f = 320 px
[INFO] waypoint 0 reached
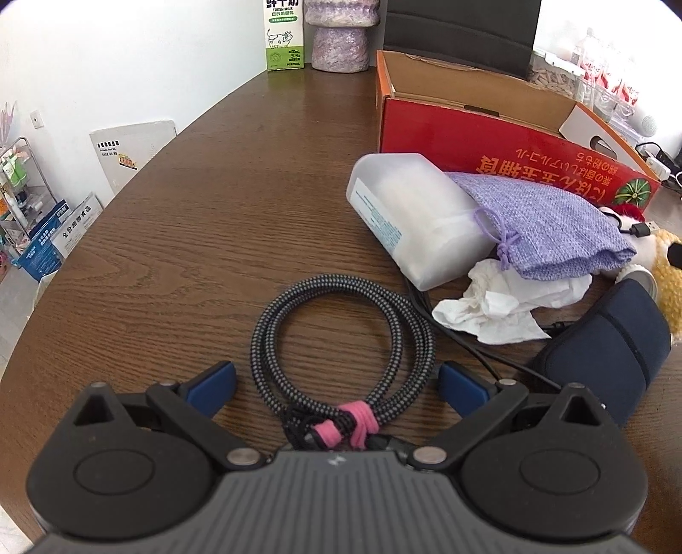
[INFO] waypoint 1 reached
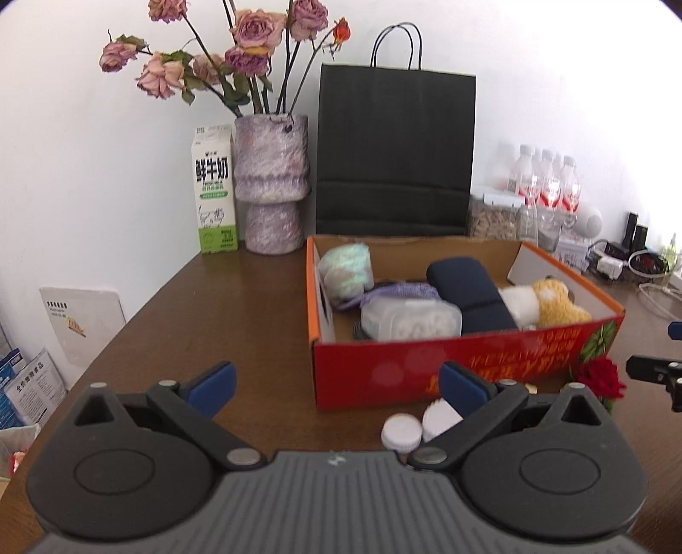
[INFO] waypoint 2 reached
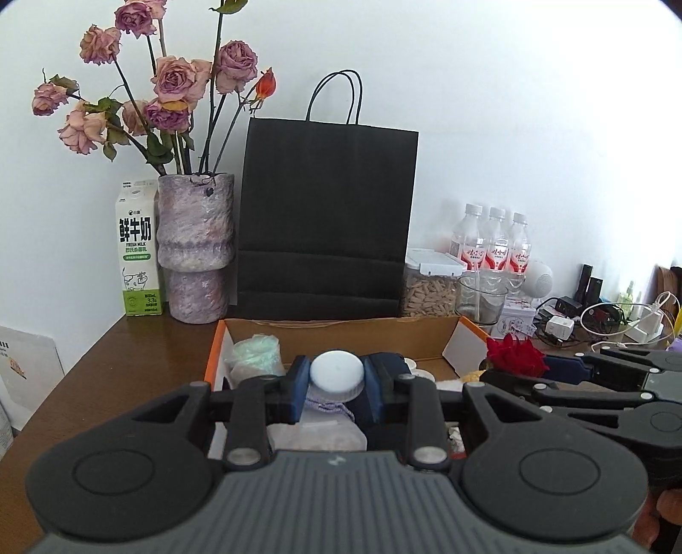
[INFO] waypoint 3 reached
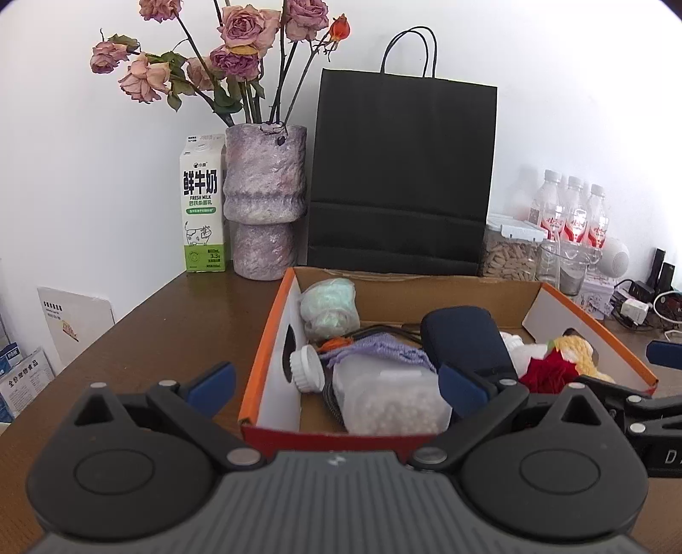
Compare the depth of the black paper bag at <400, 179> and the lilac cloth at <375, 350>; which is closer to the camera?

The lilac cloth is closest.

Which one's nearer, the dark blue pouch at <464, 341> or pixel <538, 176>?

The dark blue pouch at <464, 341> is nearer the lens.

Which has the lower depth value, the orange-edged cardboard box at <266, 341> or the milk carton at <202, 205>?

Going with the orange-edged cardboard box.

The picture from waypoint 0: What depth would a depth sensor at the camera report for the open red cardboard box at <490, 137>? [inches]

About 8.7in.

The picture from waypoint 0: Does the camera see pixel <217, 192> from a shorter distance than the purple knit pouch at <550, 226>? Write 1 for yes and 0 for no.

0

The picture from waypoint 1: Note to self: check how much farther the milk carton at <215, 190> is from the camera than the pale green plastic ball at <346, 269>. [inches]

The milk carton at <215, 190> is 7.0in farther back.

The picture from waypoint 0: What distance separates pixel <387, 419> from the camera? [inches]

That's 5.2in.

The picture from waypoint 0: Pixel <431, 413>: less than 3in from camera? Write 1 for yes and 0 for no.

0

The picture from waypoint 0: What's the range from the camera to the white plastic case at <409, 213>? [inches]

Looks like 6.5in.

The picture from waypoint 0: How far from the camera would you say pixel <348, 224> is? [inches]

Maybe 9.0in.

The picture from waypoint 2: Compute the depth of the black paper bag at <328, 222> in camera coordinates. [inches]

Around 18.4in.

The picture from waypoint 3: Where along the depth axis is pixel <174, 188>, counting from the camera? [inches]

The camera is 22.5in from pixel <174, 188>.

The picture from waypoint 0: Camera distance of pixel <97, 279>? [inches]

About 7.7in from the camera.

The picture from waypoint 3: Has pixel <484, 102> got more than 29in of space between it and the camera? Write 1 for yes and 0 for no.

0

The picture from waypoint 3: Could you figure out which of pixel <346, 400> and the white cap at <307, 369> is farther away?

The white cap at <307, 369> is further.

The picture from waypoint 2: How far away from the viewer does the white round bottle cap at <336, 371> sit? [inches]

That's 5.2in.

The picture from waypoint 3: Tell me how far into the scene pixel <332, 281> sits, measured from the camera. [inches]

That's 12.8in.

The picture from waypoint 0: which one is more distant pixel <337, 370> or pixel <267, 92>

Looks like pixel <267, 92>.

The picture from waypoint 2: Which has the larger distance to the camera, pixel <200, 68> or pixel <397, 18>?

Probably pixel <397, 18>.

